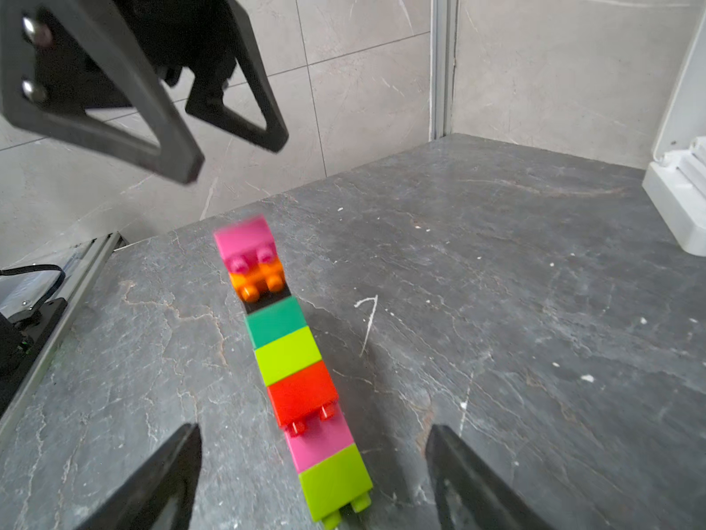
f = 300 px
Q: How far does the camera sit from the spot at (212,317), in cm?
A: 29.7
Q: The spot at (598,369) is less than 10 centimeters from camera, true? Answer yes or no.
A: No.
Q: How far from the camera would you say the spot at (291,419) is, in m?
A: 0.138
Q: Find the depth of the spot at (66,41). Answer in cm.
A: 9.7
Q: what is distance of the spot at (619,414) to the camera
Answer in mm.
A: 186
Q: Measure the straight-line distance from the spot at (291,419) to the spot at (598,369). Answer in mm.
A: 196
